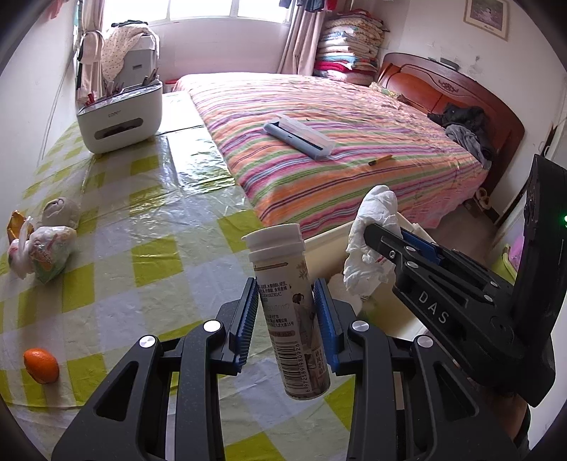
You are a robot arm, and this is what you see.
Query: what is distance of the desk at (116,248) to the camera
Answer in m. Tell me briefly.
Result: 0.203 m from the camera.
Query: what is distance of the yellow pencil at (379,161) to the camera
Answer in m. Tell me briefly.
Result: 0.431 m from the camera.
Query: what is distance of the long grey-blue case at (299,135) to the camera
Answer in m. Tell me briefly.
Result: 0.407 m from the camera.
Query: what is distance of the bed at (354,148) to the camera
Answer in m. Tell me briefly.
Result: 0.453 m from the camera.
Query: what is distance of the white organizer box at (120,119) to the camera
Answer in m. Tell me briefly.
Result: 0.292 m from the camera.
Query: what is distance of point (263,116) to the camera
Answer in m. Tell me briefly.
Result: 0.509 m from the camera.
